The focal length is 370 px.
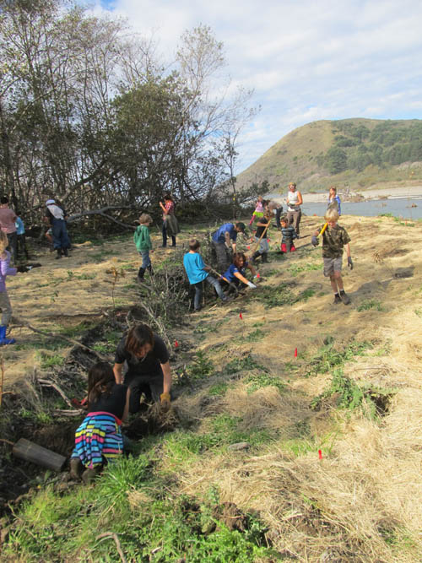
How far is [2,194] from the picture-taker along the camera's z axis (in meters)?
10.9

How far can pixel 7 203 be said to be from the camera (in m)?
7.80

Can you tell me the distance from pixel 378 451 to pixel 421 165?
232 feet

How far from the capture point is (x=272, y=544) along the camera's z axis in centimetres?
206

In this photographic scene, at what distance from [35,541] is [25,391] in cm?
166

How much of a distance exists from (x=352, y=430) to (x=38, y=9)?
13713 millimetres

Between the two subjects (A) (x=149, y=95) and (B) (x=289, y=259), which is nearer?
(B) (x=289, y=259)

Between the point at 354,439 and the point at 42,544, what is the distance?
2.24m

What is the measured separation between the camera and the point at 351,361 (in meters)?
3.96

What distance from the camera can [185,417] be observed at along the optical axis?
138 inches

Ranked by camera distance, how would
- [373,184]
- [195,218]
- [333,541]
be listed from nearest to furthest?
1. [333,541]
2. [195,218]
3. [373,184]

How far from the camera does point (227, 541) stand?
2.05 meters

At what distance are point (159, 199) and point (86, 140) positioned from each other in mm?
3588

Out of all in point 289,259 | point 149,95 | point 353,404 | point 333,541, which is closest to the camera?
point 333,541

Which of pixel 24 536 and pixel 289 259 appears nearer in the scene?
pixel 24 536

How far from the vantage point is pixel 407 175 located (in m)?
55.2

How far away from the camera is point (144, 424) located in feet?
11.4

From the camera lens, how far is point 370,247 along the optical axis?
8.95 metres

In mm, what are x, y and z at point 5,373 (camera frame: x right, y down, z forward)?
(-2203, 986, 3973)

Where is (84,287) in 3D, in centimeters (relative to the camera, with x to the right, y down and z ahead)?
(-249, 12, 731)

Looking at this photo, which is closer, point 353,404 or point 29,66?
point 353,404

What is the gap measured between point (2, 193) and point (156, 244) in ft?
15.4

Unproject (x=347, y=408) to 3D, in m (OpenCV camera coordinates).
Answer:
(1.18, 1.10, 3.21)
